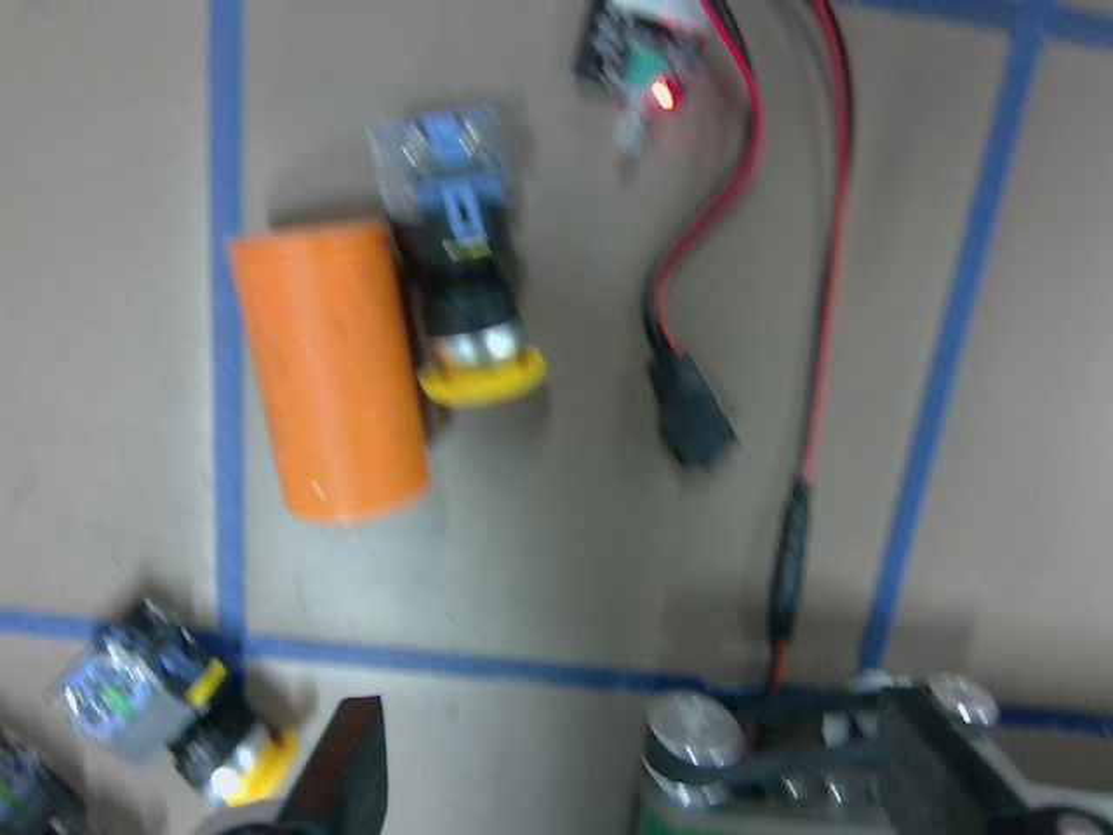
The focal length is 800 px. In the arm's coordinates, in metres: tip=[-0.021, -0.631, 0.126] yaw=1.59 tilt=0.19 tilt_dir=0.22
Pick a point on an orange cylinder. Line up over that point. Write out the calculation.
Orange cylinder: pixel (315, 286)
Spot straight below the gripper: (581, 476)
Gap right in the picture ≈ -0.076 m
Gap up in the picture ≈ 0.073 m
Picture right, in the arm's axes = (cos(yaw), sin(yaw)) = (cos(1.59), sin(1.59)) = (-0.019, 1.000)
Picture up, in the arm's axes = (-sin(yaw), cos(yaw)) = (-1.000, -0.019)
Move = gap right * picture right + gap up * picture up = -0.076 * (-0.019, 1.000) + 0.073 * (-1.000, -0.019) = (-0.072, -0.077) m
Goal = tip + move = (-0.021, -0.631) + (-0.072, -0.077) = (-0.093, -0.708) m
Length of the move = sqrt((-0.072)^2 + (-0.077)^2) = 0.105 m
Lined up before moving (within 0.02 m)? 0.105 >= 0.02, so no
